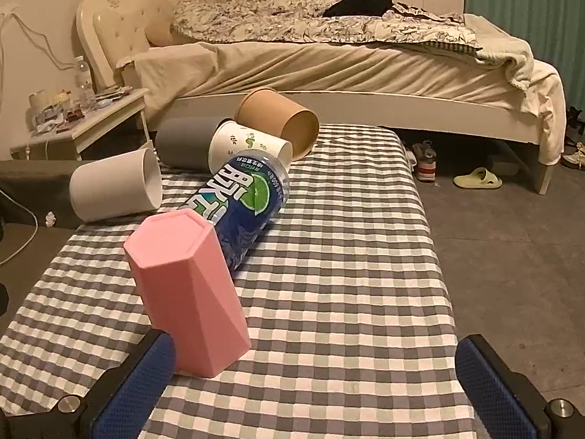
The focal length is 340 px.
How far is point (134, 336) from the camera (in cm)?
22.2
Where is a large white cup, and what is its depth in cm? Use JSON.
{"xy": [115, 192], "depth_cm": 30.9}
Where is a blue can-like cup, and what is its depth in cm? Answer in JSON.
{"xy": [244, 203], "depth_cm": 25.8}
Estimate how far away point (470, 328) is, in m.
0.813
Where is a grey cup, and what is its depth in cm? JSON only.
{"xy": [184, 143], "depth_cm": 38.3}
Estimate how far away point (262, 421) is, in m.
0.177
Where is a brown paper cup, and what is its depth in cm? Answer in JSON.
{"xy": [279, 121], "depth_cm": 39.1}
